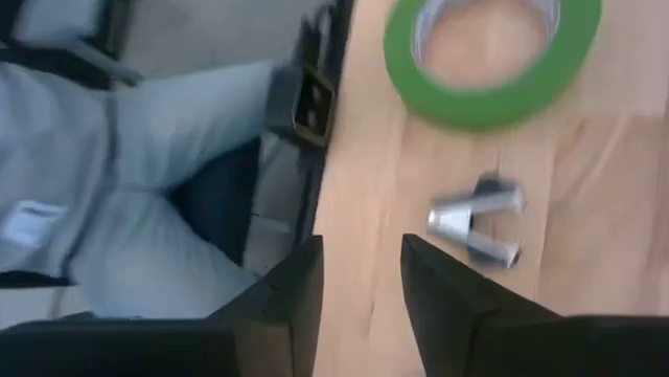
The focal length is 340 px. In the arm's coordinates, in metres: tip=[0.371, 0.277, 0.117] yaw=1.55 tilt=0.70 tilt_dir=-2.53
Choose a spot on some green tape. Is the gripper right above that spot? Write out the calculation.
Green tape: at (484, 109)
Spot straight below the gripper: (434, 253)
Gap right in the picture: about 0.037 m
Gap up in the picture: about 0.082 m
Picture right, in the arm's axes = (cos(yaw), sin(yaw)) = (cos(1.55), sin(1.55)) = (0.021, 1.000)
Picture up, in the arm's axes = (-sin(yaw), cos(yaw)) = (-1.000, 0.021)
Move = gap right * picture right + gap up * picture up = 0.037 * (0.021, 1.000) + 0.082 * (-1.000, 0.021) = (-0.081, 0.039) m
New position = tip + move = (0.371, 0.277) + (-0.081, 0.039) = (0.290, 0.316) m
Length of the move = sqrt((-0.081)^2 + 0.039^2) = 0.090 m
Lined up (within 0.02 m)? 0.090 >= 0.02, so no
